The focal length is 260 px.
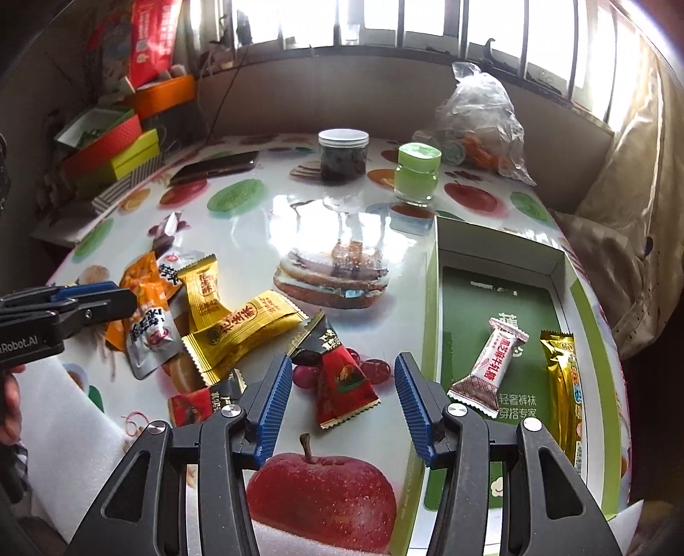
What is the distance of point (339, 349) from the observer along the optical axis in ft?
0.47

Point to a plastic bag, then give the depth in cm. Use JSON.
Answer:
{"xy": [478, 115], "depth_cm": 32.3}

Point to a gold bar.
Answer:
(564,385)

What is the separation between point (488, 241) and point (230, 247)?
24.8cm

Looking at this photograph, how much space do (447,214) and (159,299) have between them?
0.32 m

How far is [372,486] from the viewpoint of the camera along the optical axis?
0.370 ft

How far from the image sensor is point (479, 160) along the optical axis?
39.2 cm

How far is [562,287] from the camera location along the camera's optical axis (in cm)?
18.8

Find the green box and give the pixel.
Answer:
[432,273]

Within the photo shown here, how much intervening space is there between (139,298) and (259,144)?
439 mm

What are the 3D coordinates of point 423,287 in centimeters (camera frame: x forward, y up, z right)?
(20.7, 0.3, 6.7)

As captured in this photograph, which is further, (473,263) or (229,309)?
(473,263)

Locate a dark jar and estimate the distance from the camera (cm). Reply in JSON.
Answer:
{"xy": [343, 154], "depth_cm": 32.1}

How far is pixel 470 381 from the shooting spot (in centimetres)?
13.6

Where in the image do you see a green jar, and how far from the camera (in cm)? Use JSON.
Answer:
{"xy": [417, 177], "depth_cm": 27.9}

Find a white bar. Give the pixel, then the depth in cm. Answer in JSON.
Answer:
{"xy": [491, 365], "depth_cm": 13.7}

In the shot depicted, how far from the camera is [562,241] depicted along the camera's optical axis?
0.26 meters

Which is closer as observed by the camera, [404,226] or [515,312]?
[515,312]

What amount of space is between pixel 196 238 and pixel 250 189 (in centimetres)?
11.5

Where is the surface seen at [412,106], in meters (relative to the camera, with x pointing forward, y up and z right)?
(0.456, 0.402, 0.157)

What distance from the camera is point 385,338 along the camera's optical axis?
0.18 metres

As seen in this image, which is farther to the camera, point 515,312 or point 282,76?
point 282,76

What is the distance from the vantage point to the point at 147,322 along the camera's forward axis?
16.6cm
